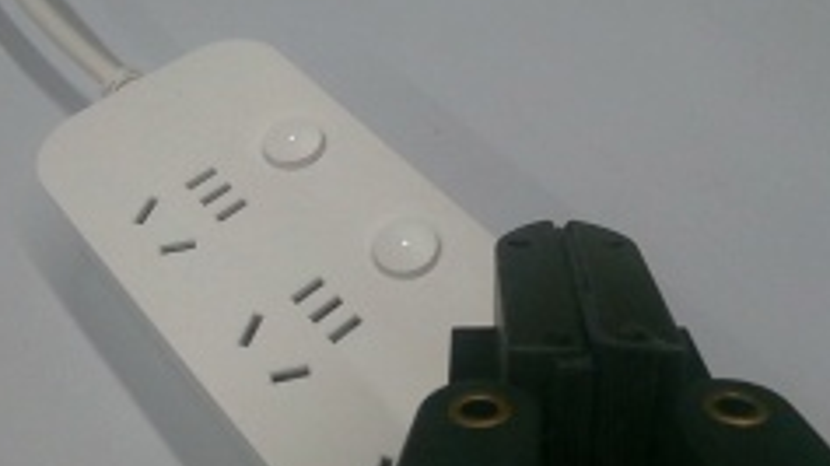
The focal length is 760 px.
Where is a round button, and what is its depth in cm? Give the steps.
Location: (407, 247)
Opposite edges: (372, 250), (439, 250)
Apparent size = 439 - 372 = 67 px
Actual size ≈ 1.4 cm
Distance from the camera = focal length * actual size / apparent size = 760 * 1.4 / 67 = 15.9 cm
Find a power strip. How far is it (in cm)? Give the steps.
Location: (299, 264)
Opposite edges: (171, 348), (392, 153)
Apparent size = sqrt((392 - 171)^2 + (348 - 153)^2) = 295 px
Actual size ≈ 6.5 cm
Distance from the camera = focal length * actual size / apparent size = 760 * 6.5 / 295 = 16.7 cm
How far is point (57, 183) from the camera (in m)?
0.174
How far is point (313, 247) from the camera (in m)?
0.165
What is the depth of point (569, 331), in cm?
8.1
